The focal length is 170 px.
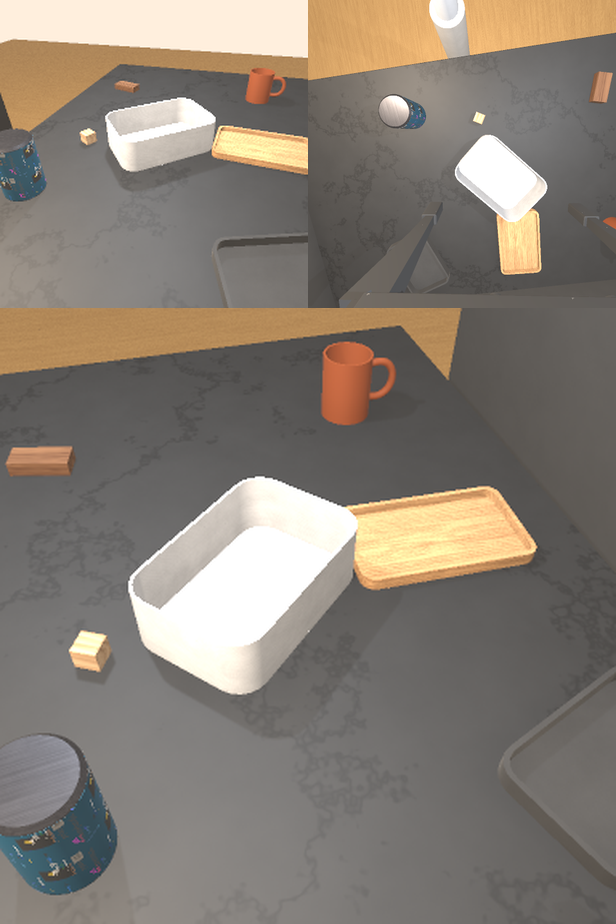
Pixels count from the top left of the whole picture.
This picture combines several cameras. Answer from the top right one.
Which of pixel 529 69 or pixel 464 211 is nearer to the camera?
pixel 529 69

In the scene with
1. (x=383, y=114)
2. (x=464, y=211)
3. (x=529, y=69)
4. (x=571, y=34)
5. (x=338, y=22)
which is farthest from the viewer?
(x=338, y=22)

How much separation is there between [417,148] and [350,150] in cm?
19.7

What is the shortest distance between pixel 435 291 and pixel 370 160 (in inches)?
18.59

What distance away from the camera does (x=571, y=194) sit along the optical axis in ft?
1.541

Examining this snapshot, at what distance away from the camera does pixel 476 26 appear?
127.7 centimetres

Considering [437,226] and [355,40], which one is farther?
[355,40]

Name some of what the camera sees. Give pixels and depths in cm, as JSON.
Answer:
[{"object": "can", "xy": [401, 112], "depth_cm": 37.5}, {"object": "block", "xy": [601, 87], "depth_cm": 40.8}, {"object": "cube", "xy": [478, 118], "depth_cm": 44.2}, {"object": "tray", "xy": [520, 244], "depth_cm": 50.3}, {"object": "bin", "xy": [501, 178], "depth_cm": 48.1}]

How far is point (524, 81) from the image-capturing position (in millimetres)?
442

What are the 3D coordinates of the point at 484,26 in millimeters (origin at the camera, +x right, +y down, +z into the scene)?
(178, -978, 1270)

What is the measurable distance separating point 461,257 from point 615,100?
645 millimetres

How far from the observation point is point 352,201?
0.539m

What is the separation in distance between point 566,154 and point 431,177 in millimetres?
401

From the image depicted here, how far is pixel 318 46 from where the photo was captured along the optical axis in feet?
4.650

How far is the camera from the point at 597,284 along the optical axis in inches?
23.62

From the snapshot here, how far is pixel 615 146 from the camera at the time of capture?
0.440 m

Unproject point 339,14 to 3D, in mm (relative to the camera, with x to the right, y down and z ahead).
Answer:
(-937, -1072, 1369)

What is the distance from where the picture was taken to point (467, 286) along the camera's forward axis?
54.2 centimetres
